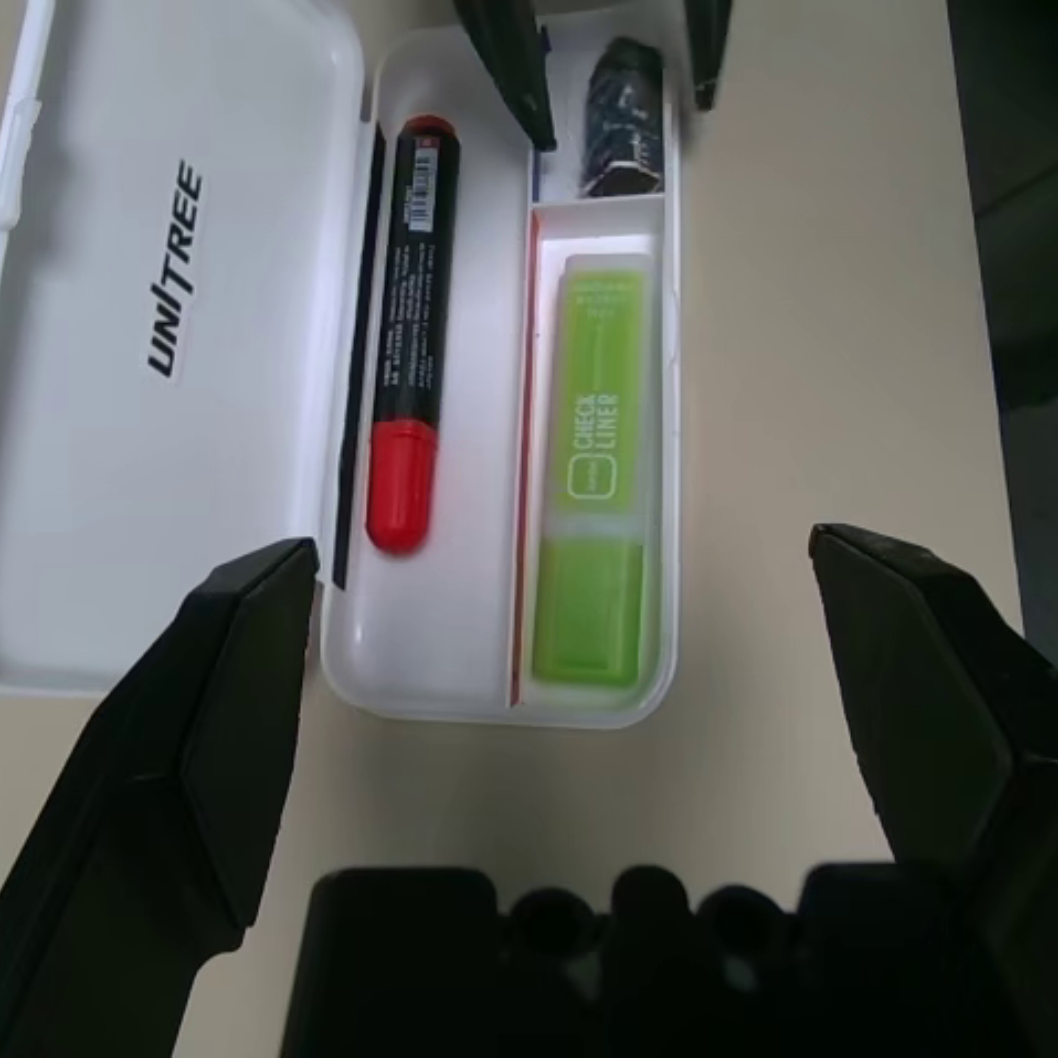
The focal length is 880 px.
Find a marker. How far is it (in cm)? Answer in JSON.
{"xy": [414, 330], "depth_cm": 23.3}
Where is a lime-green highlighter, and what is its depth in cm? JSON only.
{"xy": [593, 462], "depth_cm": 22.3}
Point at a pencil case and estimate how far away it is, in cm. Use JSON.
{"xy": [471, 641], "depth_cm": 22.2}
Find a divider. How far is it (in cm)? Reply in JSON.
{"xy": [535, 442], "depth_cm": 23.2}
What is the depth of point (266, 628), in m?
0.11
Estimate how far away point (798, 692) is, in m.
0.20
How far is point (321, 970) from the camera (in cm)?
6.1
